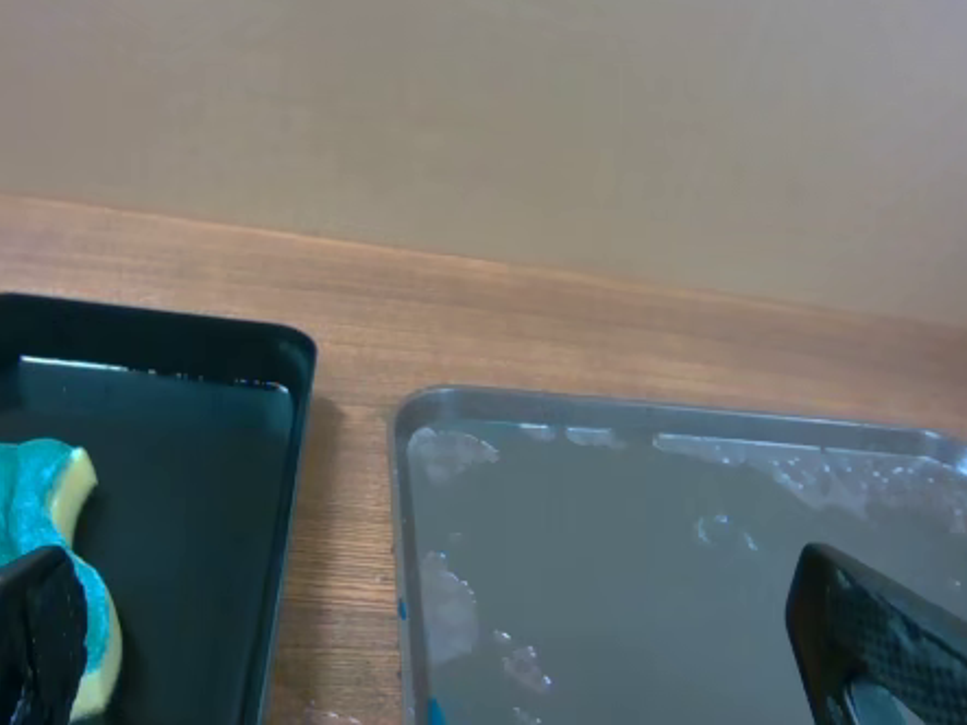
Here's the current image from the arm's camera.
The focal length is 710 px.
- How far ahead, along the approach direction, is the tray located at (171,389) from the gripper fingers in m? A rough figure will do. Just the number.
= 0.27
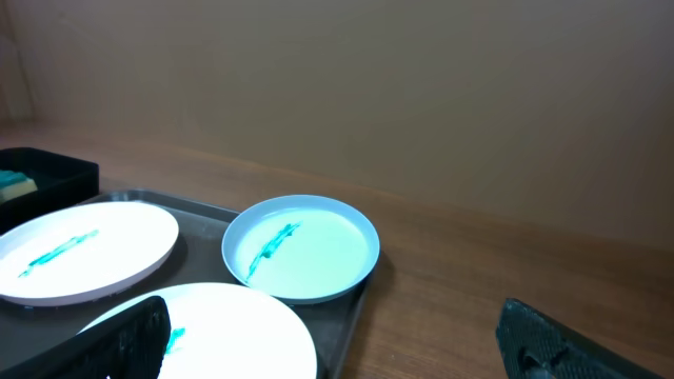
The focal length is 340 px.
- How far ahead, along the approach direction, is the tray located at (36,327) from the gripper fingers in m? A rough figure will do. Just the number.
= 0.14
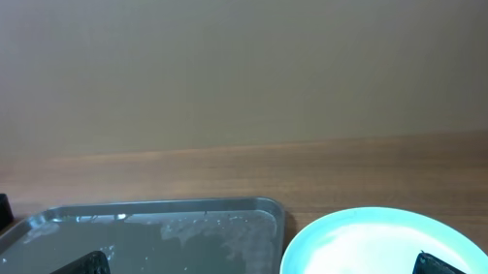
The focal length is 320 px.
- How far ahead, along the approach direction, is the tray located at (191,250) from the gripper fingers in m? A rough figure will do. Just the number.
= 0.22
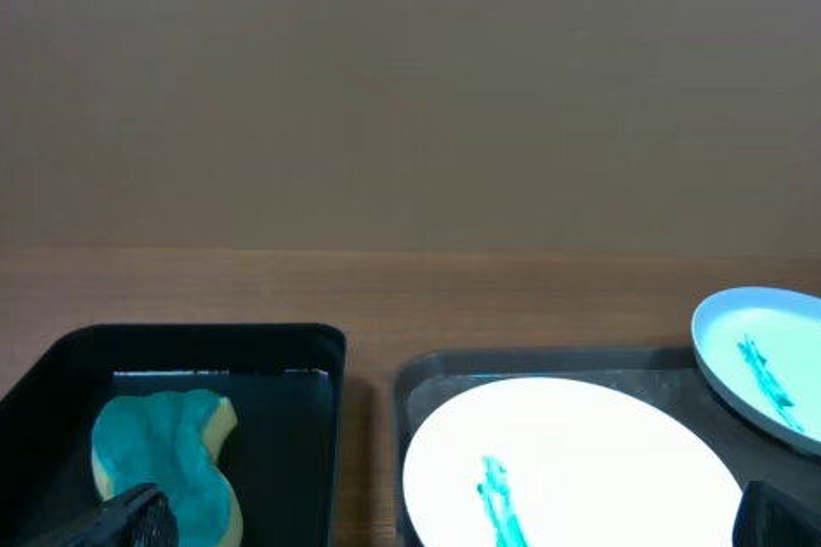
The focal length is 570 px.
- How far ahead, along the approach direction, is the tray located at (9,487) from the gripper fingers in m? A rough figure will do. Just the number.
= 0.15
